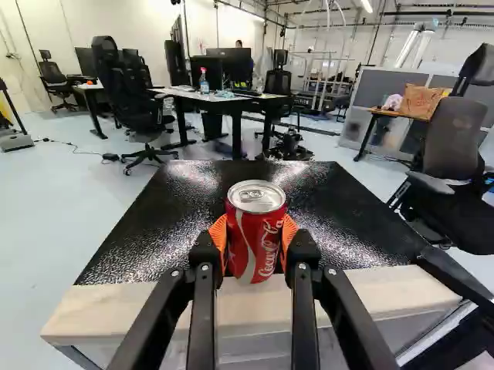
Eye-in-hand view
would the red can located at (256, 204) be more than 10 centimetres across

No

What is the real-world size of the red can located at (256, 204) at its longest?

Best guess, 11.1 centimetres.

Camera distance of the red can located at (256, 204)?

About 16.3 centimetres from the camera.

